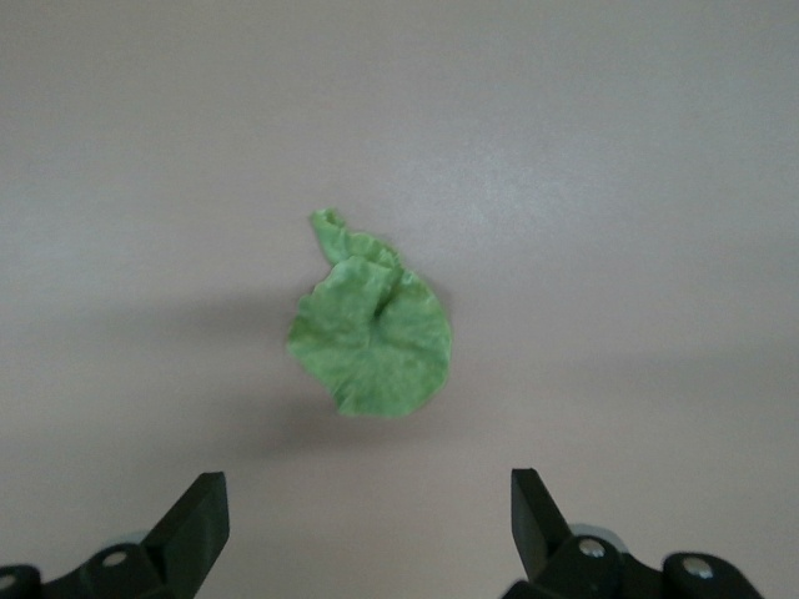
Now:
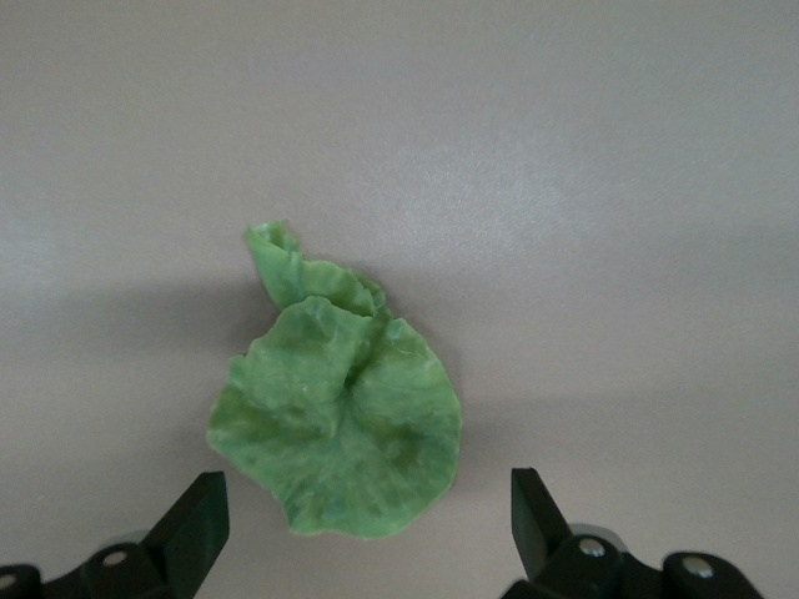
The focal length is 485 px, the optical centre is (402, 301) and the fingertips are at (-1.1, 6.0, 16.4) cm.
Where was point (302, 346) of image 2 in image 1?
[348, 287]
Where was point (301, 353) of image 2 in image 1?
[347, 292]
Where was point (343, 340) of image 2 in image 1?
[374, 283]
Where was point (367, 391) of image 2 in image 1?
[388, 318]
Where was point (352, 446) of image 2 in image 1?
[379, 354]
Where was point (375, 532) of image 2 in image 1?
[394, 412]
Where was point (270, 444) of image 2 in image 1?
[326, 353]
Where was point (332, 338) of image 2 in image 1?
[367, 282]
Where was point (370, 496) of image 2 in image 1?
[391, 388]
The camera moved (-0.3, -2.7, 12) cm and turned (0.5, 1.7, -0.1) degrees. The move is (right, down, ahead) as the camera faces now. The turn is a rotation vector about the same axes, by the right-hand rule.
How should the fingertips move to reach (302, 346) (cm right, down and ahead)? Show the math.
Same point in image 1: (348, 287)
Lens distortion: small
With the camera's turn undone = (348, 287) rotated by (-0.5, -1.7, 0.1) degrees = (333, 291)
Disparity in y = 291 - 346 = -55 px
Pixels from centre = 291 - 301 = -10 px
Depth = (focal length × move down - pixels from centre × move ahead) / disparity = (485 × (-2.7) - (-10) × 12) / (-55) = (-1309.5 - (-120)) / (-55) = -1189.5 / (-55) = 21.6 cm
Right of the camera = (x - centre x) × depth / focal length = (302 - 402) × 21.6 / 485 = -4.5 cm
Down from the camera = (y - centre y) × depth / focal length = (346 - 301) × 21.6 / 485 = 2.0 cm
From the fingertips = (right, down, depth) - fingertips = (-4.5, 2.0, 21.6) - (-1.1, 6.0, 16.4) = (-3.4, -4.0, 5.2) cm
Between the fingers? no
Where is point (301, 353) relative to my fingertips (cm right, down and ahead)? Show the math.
Same point in image 1: (347, 292)
Lens distortion: small
With the camera's turn undone = (347, 292) rotated by (-0.5, -1.7, 0.1) degrees = (332, 296)
Disparity in y = 296 - 353 = -57 px
Pixels from centre = 296 - 301 = -5 px
Depth = (focal length × move down - pixels from centre × move ahead) / disparity = (485 × (-2.7) - (-5) × 12) / (-57) = (-1309.5 - (-60)) / (-57) = -1249.5 / (-57) = 21.9 cm
Right of the camera = (x - centre x) × depth / focal length = (301 - 402) × 21.9 / 485 = -4.6 cm
Down from the camera = (y - centre y) × depth / focal length = (353 - 301) × 21.9 / 485 = 2.3 cm
From the fingertips = (right, down, depth) - fingertips = (-4.6, 2.3, 21.9) - (-1.1, 6.0, 16.4) = (-3.5, -3.7, 5.5) cm
Between the fingers? no
